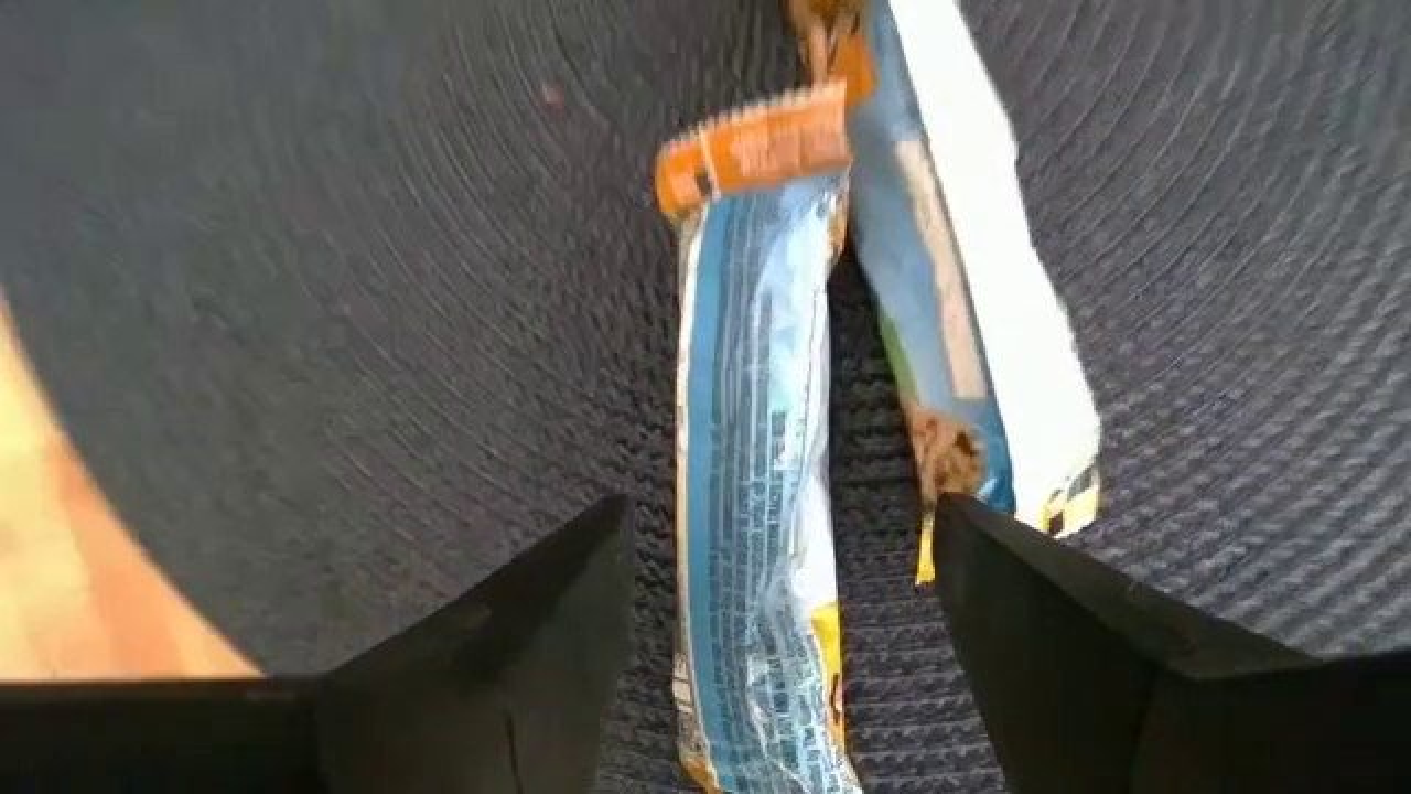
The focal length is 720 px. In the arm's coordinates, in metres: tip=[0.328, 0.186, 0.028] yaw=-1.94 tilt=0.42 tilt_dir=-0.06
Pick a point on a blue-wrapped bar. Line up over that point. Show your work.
Blue-wrapped bar: pixel (759, 442)
Where the gripper would land: (783, 514)
Error right in the picture ~ -0.003 m
Error up in the picture ~ 0.012 m
Picture right, in the arm's axes = (cos(yaw), sin(yaw)) = (cos(-1.94), sin(-1.94)) = (-0.361, -0.933)
Picture up, in the arm's axes = (-sin(yaw), cos(yaw)) = (0.933, -0.361)
Move = error right * picture right + error up * picture up = -0.003 * (-0.361, -0.933) + 0.012 * (0.933, -0.361) = (0.012, -0.002) m
Goal = tip + move = (0.328, 0.186) + (0.012, -0.002) = (0.340, 0.184) m
Length of the move = sqrt(0.012**2 + (-0.002)**2) = 0.012 m
Already lined up (within 0.02 m)? 0.012 < 0.02, so yes
